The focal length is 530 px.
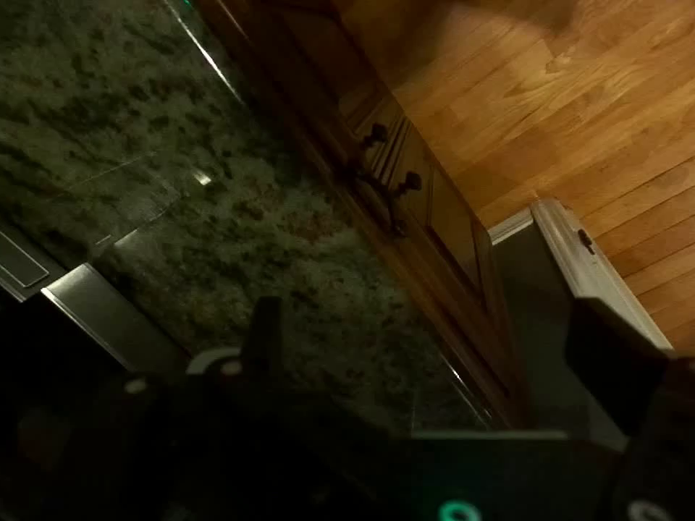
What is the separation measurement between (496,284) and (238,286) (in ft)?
2.116

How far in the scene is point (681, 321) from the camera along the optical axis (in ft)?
4.585

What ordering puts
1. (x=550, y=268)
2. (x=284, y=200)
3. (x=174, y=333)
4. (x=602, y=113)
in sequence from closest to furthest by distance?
(x=284, y=200) → (x=174, y=333) → (x=550, y=268) → (x=602, y=113)

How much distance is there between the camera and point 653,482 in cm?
7.6

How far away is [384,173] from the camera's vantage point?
62.9 cm

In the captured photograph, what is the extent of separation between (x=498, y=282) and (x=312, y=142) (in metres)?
0.689

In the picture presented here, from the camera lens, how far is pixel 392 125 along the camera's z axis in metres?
0.938

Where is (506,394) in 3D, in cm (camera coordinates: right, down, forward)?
(15.6, 13.3, 53.2)

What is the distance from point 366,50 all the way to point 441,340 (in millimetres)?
946

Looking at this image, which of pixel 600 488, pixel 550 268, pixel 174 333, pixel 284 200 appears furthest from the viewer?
pixel 550 268

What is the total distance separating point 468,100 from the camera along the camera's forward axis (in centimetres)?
124.4

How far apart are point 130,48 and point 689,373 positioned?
0.403 meters

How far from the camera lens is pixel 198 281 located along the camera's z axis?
458mm

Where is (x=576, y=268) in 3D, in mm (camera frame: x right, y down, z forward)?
(414, 15, 985)

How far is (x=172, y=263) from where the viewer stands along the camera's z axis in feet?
1.495

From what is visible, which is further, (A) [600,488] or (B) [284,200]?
(B) [284,200]

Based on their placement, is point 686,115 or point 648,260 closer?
point 686,115

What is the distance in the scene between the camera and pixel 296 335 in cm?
46.3

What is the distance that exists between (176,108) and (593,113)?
42.91 inches

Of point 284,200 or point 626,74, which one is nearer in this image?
point 284,200

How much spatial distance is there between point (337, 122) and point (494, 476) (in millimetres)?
536

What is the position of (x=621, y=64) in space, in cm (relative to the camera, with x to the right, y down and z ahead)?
(58.7, -42.2, 117.5)

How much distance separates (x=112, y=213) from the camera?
17.58 inches
